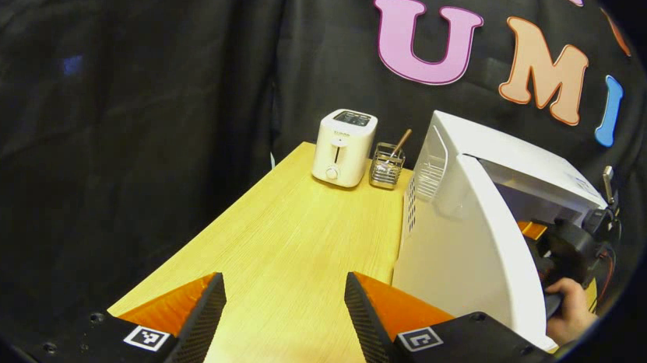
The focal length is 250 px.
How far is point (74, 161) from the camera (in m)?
0.297
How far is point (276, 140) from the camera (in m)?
0.890
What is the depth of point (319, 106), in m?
0.779
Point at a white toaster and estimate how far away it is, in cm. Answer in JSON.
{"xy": [343, 147], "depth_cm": 53.7}
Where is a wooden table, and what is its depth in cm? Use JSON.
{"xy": [297, 250], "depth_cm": 39.8}
